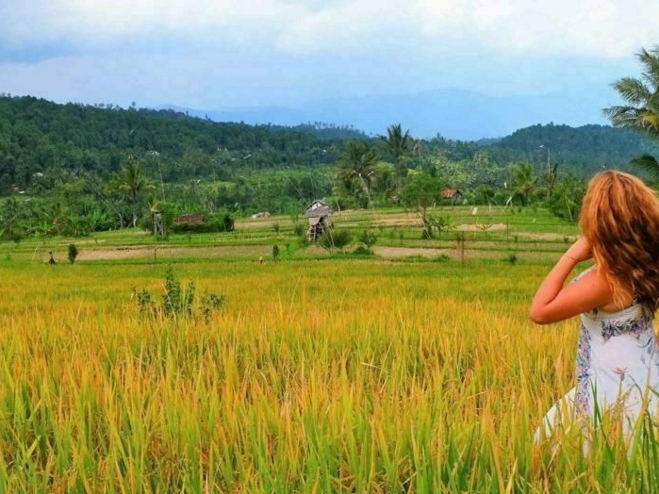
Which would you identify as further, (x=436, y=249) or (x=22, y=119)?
(x=22, y=119)

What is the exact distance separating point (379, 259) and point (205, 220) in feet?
66.3

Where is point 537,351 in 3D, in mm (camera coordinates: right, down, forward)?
(979, 490, 3334)

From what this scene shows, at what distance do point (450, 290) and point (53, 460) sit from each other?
429 inches

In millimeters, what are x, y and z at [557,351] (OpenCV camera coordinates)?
(1106, 505, 3435)

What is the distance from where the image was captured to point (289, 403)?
82.4 inches

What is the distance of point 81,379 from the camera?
275cm

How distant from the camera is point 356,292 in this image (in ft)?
38.9

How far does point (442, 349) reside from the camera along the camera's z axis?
3531mm

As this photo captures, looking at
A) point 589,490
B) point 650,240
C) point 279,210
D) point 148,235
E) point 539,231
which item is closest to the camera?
point 589,490

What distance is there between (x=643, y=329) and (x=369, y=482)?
0.99m

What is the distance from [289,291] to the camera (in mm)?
12618

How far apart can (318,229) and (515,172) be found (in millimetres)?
24985

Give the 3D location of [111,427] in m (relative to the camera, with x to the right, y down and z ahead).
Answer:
(-0.58, 0.48, 1.93)

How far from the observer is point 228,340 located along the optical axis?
12.7 ft

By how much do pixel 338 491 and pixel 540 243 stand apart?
27.7m

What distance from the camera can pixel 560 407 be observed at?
1.95 meters

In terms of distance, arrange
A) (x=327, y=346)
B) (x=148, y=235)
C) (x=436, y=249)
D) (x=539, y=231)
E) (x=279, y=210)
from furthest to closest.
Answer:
(x=279, y=210) > (x=148, y=235) > (x=539, y=231) > (x=436, y=249) > (x=327, y=346)

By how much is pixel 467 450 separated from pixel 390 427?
0.20m

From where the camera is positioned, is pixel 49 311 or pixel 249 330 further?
pixel 49 311

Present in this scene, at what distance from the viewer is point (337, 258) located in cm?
2437

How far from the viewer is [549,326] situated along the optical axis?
169 inches

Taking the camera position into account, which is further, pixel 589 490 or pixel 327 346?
pixel 327 346
